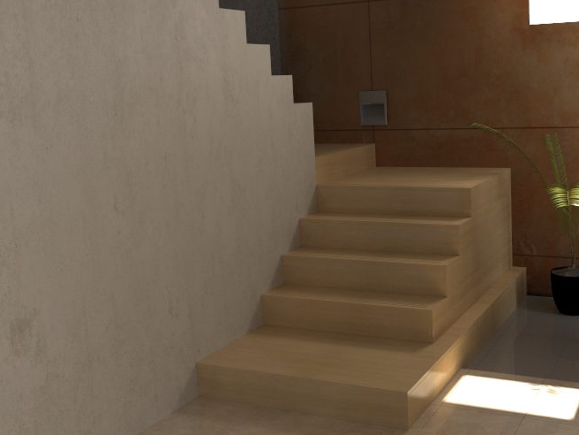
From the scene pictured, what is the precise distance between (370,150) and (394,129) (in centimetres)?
24

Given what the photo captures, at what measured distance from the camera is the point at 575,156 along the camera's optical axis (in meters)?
5.26

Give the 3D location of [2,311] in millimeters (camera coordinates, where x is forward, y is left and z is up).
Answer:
(3015, 1061, -345)

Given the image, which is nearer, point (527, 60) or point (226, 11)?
point (226, 11)

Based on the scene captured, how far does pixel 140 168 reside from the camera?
365 centimetres

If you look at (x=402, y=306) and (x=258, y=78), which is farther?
(x=258, y=78)

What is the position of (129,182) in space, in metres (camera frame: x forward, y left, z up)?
(3.58, 0.72, 0.16)

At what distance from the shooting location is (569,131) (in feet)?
17.2

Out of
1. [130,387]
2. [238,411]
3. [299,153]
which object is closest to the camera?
[130,387]

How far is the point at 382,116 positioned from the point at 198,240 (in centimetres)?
237

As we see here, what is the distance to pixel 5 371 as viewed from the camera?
304 centimetres

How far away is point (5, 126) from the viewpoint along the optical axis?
2.98 meters

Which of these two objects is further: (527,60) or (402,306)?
(527,60)

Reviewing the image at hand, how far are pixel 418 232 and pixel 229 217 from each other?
3.72 feet

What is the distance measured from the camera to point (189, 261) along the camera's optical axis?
3994 millimetres

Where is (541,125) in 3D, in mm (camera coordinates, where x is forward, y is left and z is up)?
(5333, -1759, 642)

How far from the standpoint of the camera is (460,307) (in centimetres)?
452

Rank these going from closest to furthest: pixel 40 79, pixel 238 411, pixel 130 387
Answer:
1. pixel 40 79
2. pixel 130 387
3. pixel 238 411

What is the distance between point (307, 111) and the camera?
501 cm

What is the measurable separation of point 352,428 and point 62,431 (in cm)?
125

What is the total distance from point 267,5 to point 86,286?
11.1 feet

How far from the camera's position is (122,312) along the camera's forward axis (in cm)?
358

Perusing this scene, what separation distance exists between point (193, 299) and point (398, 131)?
248 centimetres
